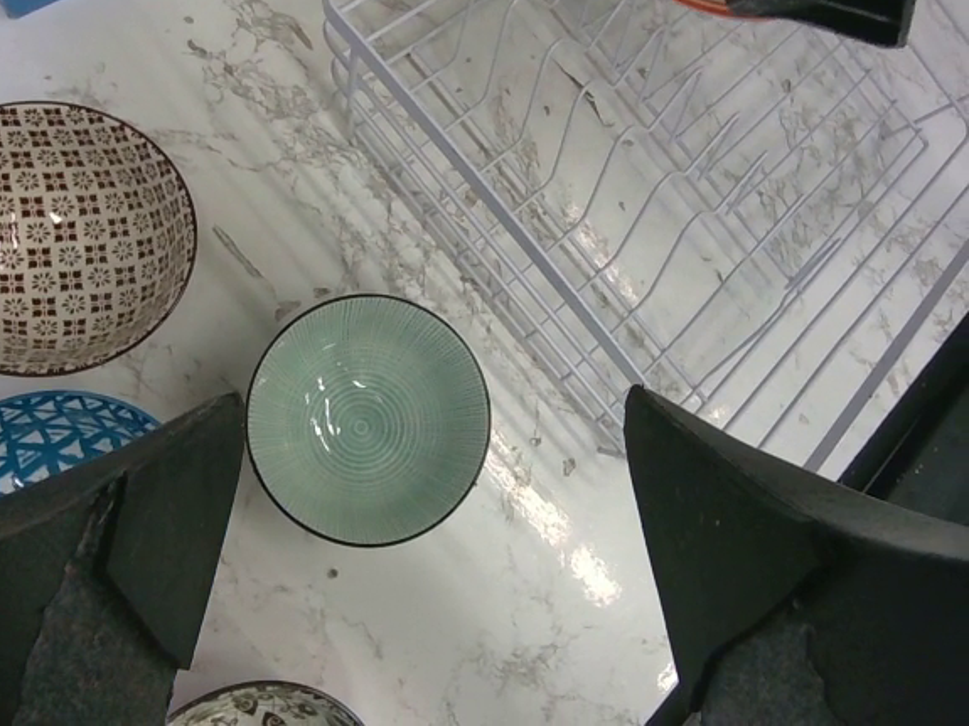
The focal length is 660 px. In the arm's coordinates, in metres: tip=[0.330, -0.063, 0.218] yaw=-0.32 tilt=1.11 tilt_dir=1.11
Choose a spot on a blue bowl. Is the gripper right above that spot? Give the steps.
Blue bowl: at (34, 435)
Where the gripper would land: (335, 441)
Error right in the image ≈ -0.132 m
Error up in the image ≈ 0.001 m
Image right, in the arm's axes = (cos(yaw), sin(yaw)) = (cos(-0.32), sin(-0.32)) = (0.949, -0.315)
Image up, in the arm's axes = (-sin(yaw), cos(yaw)) = (0.315, 0.949)
Move = error right × image right + error up × image up = -0.132 × (0.949, -0.315) + 0.001 × (0.315, 0.949) = (-0.125, 0.043) m
Target = tip + move = (0.330, -0.063) + (-0.125, 0.043) = (0.205, -0.020) m
Distance to move = √((-0.125)² + 0.043²) = 0.132 m
Lined up (within 0.02 m)? 0.132 ≥ 0.02, so no
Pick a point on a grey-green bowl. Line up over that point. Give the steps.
Grey-green bowl: at (368, 398)
Where the gripper would land: (335, 441)
Error right in the image ≈ 0.016 m
Error up in the image ≈ 0.022 m
Image right, in the arm's axes = (cos(yaw), sin(yaw)) = (cos(-0.32), sin(-0.32)) = (0.949, -0.315)
Image up, in the arm's axes = (-sin(yaw), cos(yaw)) = (0.315, 0.949)
Move = error right × image right + error up × image up = 0.016 × (0.949, -0.315) + 0.022 × (0.315, 0.949) = (0.022, 0.016) m
Target = tip + move = (0.330, -0.063) + (0.022, 0.016) = (0.352, -0.047) m
Distance to move = √(0.022² + 0.016²) = 0.027 m
Already lined up (within 0.02 m)? 0.027 ≥ 0.02, so no
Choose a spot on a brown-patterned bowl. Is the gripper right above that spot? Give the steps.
Brown-patterned bowl: at (46, 228)
Where the gripper would land: (335, 441)
Error right in the image ≈ -0.141 m
Error up in the image ≈ 0.100 m
Image right, in the arm's axes = (cos(yaw), sin(yaw)) = (cos(-0.32), sin(-0.32)) = (0.949, -0.315)
Image up, in the arm's axes = (-sin(yaw), cos(yaw)) = (0.315, 0.949)
Move = error right × image right + error up × image up = -0.141 × (0.949, -0.315) + 0.100 × (0.315, 0.949) = (-0.102, 0.139) m
Target = tip + move = (0.330, -0.063) + (-0.102, 0.139) = (0.228, 0.076) m
Distance to move = √((-0.102)² + 0.139²) = 0.172 m
Lined up (within 0.02 m)? 0.172 ≥ 0.02, so no
